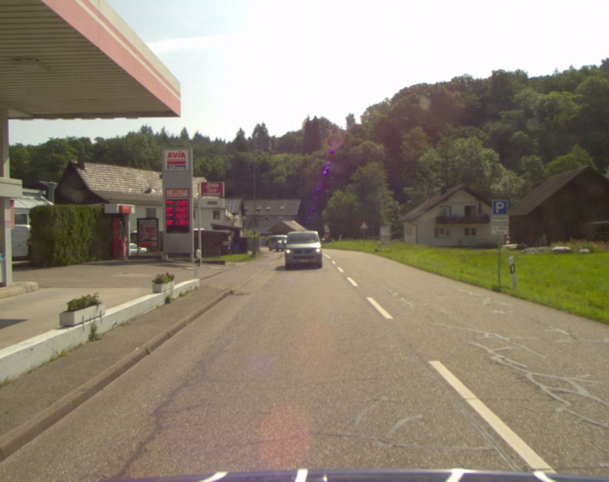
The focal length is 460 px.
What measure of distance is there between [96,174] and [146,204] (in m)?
5.82

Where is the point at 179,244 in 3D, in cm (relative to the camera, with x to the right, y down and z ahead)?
(-695, 19, 2551)

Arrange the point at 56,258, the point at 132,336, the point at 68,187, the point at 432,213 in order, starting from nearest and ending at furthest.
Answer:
the point at 132,336 → the point at 56,258 → the point at 68,187 → the point at 432,213

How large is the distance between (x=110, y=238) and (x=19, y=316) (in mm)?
14476

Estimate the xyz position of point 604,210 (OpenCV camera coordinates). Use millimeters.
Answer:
(26644, -2717, 40975)

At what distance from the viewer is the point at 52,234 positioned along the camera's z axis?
1928cm

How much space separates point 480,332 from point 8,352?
26.0ft

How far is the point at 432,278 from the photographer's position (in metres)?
20.3

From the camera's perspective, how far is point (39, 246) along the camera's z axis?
59.4ft

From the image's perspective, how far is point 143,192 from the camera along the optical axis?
2013 inches

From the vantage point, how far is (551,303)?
1406 centimetres

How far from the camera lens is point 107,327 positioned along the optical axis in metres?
7.18

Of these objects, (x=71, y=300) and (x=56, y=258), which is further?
(x=56, y=258)

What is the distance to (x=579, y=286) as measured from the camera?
16.2m

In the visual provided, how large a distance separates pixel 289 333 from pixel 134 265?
16126mm

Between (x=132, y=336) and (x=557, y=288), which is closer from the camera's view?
(x=132, y=336)

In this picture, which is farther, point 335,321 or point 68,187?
point 68,187

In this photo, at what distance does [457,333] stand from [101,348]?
6.12 m

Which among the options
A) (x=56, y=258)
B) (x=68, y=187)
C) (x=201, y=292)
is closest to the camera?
(x=201, y=292)

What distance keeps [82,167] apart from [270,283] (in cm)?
3737

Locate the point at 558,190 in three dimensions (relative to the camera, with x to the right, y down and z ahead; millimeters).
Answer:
(24101, -4828, 43820)

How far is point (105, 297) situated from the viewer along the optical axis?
11538 mm

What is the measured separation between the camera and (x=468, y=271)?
23.2m
